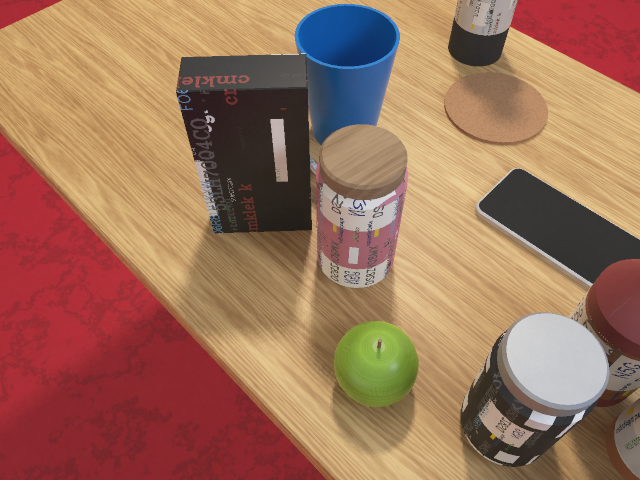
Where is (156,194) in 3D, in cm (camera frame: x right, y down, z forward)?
(-15.2, -4.2, 53.9)

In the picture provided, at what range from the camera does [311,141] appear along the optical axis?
57.7 centimetres

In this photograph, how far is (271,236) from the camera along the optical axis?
20.13 inches

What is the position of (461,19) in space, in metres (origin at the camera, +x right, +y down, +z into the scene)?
(0.148, -0.231, 0.610)

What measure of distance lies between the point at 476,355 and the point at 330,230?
0.149 m

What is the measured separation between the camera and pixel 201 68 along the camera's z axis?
1.293 ft

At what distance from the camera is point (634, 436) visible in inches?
14.52

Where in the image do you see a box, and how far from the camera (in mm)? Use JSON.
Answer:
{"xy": [249, 139], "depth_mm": 420}

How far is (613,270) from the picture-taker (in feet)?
1.200

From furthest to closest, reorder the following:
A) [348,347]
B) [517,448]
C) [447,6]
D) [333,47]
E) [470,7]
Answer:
[447,6] → [470,7] → [333,47] → [348,347] → [517,448]

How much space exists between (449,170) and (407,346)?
0.219 metres

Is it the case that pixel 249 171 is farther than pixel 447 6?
No

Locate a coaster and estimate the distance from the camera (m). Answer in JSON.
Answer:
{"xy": [496, 108], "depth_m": 0.597}

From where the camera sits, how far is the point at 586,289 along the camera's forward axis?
47.9 centimetres

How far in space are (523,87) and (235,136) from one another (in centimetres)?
35.0

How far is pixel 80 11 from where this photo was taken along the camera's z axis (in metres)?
0.704

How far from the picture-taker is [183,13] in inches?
27.58

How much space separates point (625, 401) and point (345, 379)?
0.209 meters

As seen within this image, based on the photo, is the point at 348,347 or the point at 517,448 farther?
the point at 348,347
